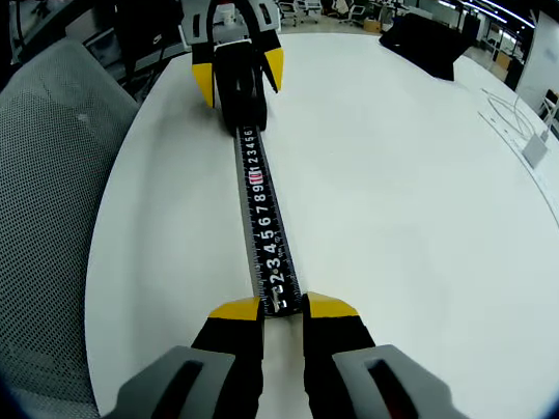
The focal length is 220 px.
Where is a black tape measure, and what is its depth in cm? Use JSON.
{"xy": [272, 264], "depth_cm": 12.9}
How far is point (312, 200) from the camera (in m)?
0.169
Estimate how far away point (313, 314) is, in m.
0.083
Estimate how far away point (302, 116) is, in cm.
23.6
